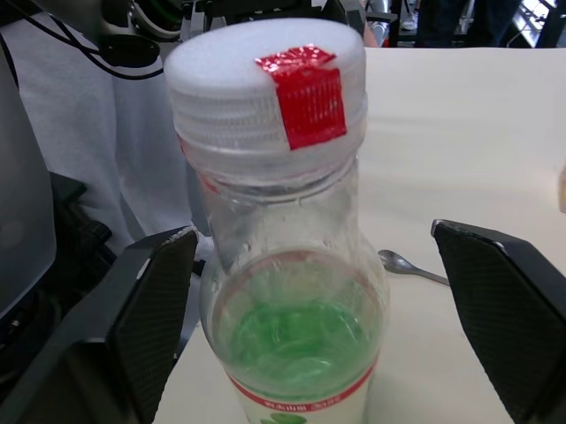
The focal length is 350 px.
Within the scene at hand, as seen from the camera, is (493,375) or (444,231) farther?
(444,231)

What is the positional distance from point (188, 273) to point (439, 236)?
7.2 centimetres

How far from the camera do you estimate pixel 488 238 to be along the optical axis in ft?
0.26

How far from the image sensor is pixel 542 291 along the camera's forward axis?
0.203ft

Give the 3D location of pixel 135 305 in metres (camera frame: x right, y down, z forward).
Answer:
(-0.027, 0.018, 0.063)

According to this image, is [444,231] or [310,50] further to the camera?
[444,231]

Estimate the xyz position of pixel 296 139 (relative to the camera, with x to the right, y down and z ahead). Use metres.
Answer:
(0.002, -0.012, 0.062)

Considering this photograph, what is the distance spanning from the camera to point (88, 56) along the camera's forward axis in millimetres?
393

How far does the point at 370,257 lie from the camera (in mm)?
117

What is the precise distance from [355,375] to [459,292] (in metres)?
0.04

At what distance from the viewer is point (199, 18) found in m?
0.17

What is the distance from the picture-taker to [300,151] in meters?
0.06

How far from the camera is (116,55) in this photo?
355 mm

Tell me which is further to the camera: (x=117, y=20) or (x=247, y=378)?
(x=117, y=20)

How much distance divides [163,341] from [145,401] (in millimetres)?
12

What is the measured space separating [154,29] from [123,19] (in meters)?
0.03

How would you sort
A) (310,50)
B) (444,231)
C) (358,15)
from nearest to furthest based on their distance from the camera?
(310,50) < (444,231) < (358,15)

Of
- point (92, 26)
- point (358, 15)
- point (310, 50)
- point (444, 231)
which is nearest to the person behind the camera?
point (310, 50)

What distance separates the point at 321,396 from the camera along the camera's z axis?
0.11 m

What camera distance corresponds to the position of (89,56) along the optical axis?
39.4cm

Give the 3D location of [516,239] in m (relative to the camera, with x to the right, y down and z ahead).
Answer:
(0.050, 0.007, 0.075)

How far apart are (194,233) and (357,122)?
59 mm

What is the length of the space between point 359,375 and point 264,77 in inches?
3.83
